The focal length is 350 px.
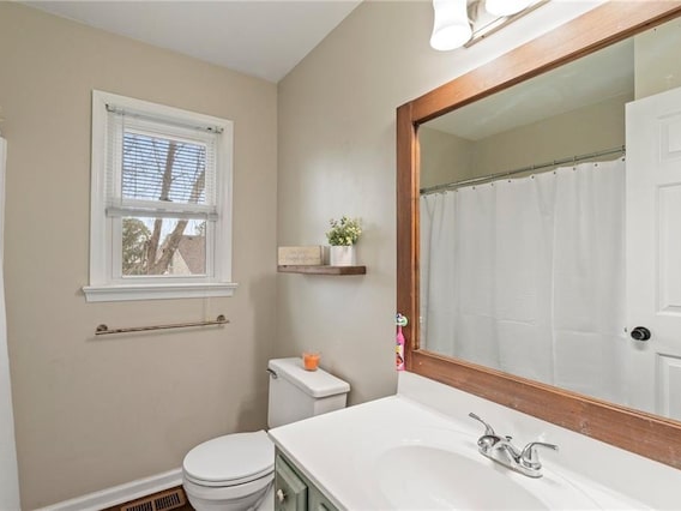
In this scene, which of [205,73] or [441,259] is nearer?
[441,259]

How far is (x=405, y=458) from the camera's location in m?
0.96

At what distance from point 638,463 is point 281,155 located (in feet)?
6.83

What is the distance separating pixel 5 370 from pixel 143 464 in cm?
90

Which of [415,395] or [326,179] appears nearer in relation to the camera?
[415,395]

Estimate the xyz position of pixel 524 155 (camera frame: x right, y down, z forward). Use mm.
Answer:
(505, -276, 1004)

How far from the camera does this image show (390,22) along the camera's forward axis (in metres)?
1.44

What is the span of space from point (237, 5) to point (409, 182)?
117 centimetres

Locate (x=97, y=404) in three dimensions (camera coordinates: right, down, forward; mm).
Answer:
(-1225, 753, 1730)

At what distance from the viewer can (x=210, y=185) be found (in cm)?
210

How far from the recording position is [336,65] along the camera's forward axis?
1.76 m

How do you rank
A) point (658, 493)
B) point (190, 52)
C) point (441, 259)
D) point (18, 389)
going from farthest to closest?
1. point (190, 52)
2. point (18, 389)
3. point (441, 259)
4. point (658, 493)

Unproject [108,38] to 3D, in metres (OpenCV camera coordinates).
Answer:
(-1.20, -1.11, 1.77)

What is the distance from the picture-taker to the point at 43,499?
159cm

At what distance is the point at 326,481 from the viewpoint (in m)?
0.79

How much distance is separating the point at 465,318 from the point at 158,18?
193 centimetres

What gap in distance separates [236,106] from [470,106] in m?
1.52

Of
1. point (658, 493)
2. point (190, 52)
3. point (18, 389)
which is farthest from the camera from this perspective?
point (190, 52)

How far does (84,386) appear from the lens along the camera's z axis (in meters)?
1.70

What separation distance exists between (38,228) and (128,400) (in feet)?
3.14

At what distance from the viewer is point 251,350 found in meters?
2.18

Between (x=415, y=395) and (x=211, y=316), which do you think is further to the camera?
(x=211, y=316)

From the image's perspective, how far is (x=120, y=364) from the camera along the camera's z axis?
1793mm
